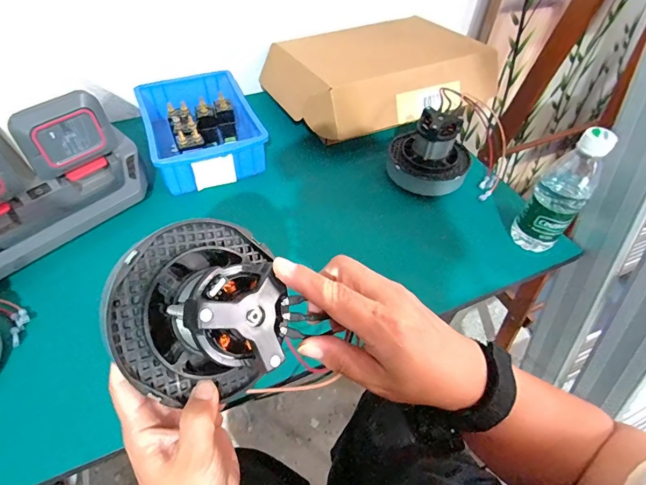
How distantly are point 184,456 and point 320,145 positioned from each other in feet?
1.818

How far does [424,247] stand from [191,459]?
40.8 centimetres

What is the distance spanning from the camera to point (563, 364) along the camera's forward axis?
66.3 cm

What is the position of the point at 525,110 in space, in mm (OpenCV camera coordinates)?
(667, -436, 1261)

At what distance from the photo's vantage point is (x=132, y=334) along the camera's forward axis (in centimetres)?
23.2

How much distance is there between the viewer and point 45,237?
1.571 feet

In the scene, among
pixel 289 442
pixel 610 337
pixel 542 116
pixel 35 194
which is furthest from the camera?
pixel 542 116

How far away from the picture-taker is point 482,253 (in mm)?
553

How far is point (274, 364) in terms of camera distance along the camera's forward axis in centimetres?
21.1

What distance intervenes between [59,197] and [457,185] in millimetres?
584

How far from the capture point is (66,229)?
1.616ft

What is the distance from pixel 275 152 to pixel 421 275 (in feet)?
1.066

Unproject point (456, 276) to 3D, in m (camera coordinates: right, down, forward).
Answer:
(0.183, 0.047, 0.523)

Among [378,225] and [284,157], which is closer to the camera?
[378,225]

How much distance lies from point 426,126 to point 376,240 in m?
0.186

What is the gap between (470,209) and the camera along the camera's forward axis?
0.597m

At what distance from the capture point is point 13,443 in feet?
1.582

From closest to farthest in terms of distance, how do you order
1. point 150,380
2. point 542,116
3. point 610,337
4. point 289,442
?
point 150,380, point 610,337, point 289,442, point 542,116

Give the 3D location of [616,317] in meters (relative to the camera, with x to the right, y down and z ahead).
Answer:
(0.425, 0.109, 0.560)

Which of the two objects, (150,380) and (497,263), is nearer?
(150,380)

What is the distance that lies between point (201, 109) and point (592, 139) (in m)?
0.546

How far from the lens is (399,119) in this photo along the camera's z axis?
2.209 ft

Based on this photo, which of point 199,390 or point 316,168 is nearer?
point 199,390
